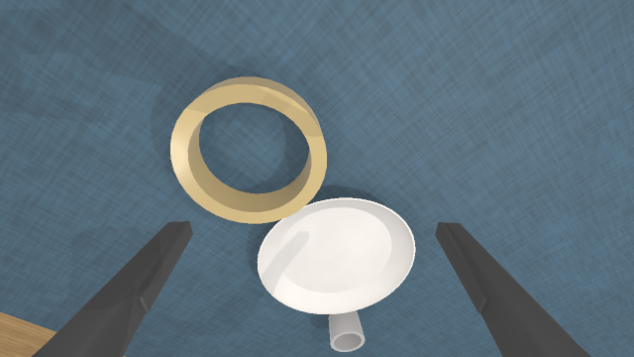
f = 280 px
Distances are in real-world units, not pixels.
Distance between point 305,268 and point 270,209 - 9 cm
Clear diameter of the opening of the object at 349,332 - 3 cm
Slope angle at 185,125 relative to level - 0 degrees
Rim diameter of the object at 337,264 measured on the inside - 13 cm
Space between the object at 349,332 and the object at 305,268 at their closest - 1 cm
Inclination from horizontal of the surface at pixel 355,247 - 0 degrees
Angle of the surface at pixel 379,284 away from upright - 55 degrees
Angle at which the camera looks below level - 60 degrees
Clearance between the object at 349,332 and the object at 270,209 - 14 cm
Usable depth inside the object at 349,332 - 2 cm
